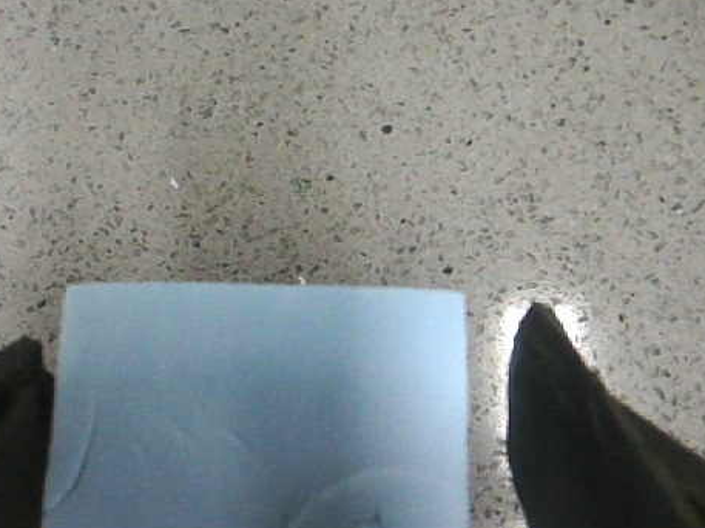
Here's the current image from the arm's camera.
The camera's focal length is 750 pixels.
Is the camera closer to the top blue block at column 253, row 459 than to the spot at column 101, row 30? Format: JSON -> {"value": true}
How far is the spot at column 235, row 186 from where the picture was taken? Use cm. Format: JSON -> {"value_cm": 23.2}
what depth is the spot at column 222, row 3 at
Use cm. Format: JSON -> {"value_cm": 24.4}
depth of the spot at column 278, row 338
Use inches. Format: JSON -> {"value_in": 3.9}
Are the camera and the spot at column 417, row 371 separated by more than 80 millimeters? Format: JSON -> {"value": true}
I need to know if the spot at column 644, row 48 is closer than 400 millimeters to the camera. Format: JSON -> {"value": true}
